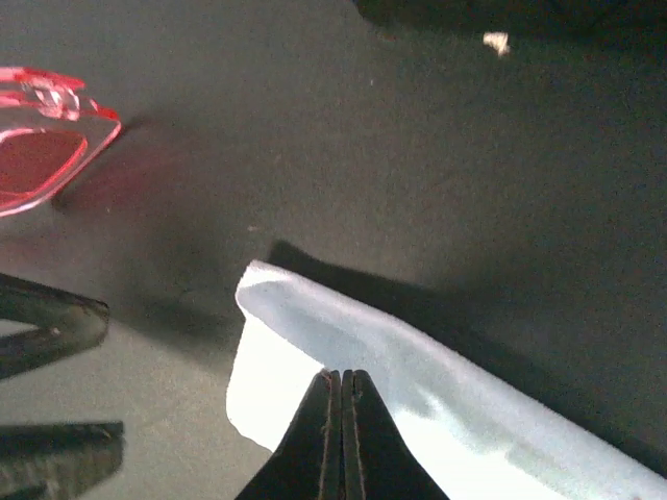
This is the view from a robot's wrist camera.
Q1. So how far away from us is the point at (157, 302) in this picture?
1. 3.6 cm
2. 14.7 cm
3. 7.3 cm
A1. 2

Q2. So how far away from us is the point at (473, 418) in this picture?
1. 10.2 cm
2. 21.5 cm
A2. 1

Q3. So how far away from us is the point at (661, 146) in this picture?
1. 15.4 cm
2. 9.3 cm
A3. 2

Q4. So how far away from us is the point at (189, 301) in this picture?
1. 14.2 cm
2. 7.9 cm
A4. 1

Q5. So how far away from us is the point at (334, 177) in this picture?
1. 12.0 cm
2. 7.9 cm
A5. 1

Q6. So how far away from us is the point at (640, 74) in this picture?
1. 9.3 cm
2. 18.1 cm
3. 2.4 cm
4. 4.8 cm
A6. 1

